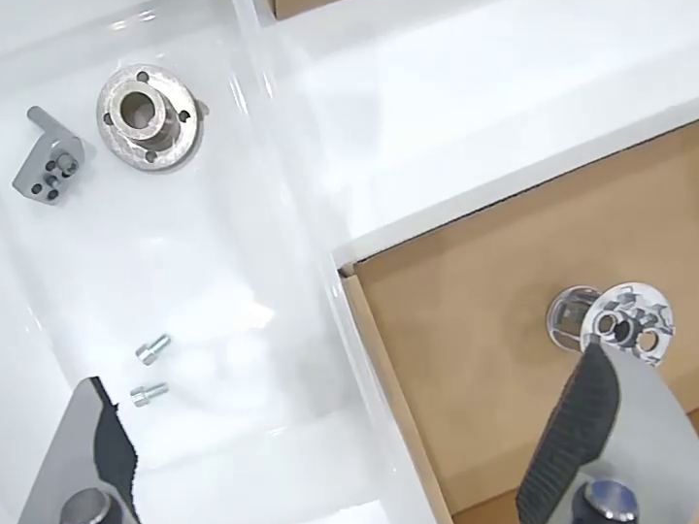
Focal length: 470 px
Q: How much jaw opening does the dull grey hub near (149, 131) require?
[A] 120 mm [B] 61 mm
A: B
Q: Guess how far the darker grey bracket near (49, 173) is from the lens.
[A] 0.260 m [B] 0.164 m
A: A
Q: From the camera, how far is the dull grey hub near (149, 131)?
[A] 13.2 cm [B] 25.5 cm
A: B
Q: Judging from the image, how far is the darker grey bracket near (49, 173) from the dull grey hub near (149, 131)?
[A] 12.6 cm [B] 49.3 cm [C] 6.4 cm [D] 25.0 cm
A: C
